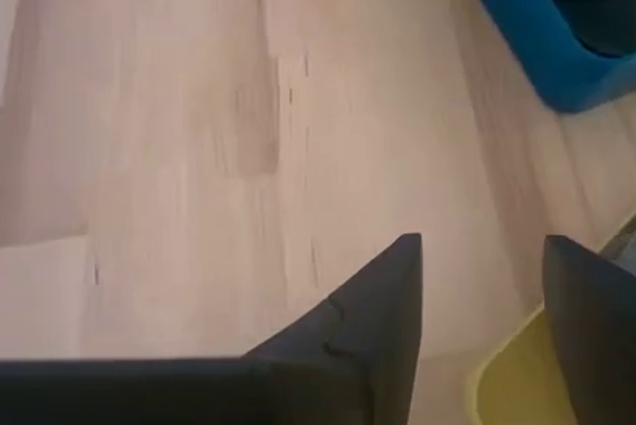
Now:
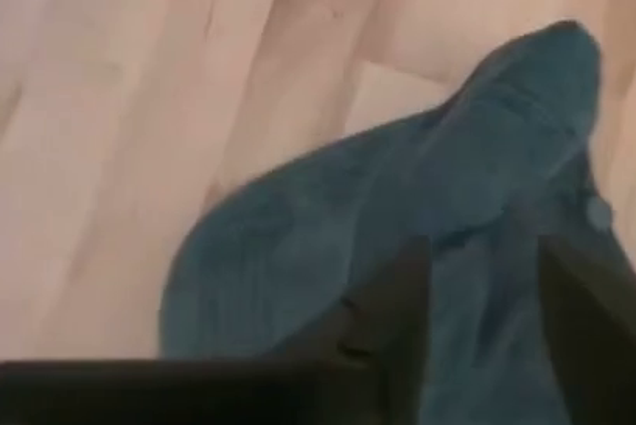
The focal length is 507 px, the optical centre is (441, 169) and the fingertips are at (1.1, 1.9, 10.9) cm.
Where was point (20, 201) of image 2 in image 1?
out of view
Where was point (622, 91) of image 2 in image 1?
[271, 169]
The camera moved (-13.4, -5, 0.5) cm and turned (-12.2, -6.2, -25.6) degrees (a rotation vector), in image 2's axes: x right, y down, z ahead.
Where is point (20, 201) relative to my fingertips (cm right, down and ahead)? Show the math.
Same point in image 1: out of view, so can't triangulate
Depth ≈ 22.0 cm
Right of the camera ≈ -18.5 cm
Down from the camera ≈ 1.4 cm
From the fingertips = (right, down, depth) - fingertips = (-18.5, 1.4, 22.0) - (1.1, 1.9, 10.9) = (-19.6, -0.5, 11.1) cm
Between the fingers? no
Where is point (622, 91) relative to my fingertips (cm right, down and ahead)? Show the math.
Same point in image 1: (271, 169)
Lens distortion: small
Corrected for the turn = (271, 169) rotated by (12.2, 6.2, 25.6) degrees = (364, 1)
Parallax in x = 364 - 622 = -258 px
Pixels from centre = 364 - 441 = -77 px
Depth = (focal length × move right - pixels from centre × move ahead) / parallax = (507 × (-13.4) - (-77) × 0.5) / (-258) = (-6793.8 - (-38.5)) / (-258) = -6755.3 / (-258) = 26.2 cm
Right of the camera = (x - centre x) × depth / focal length = (622 - 441) × 26.2 / 507 = 9.4 cm
Down from the camera = (y - centre y) × depth / focal length = (91 - 169) × 26.2 / 507 = -4.0 cm
From the fingertips = (right, down, depth) - fingertips = (9.4, -4.0, 26.2) - (1.1, 1.9, 10.9) = (8.3, -5.9, 15.3) cm
Between the fingers? no
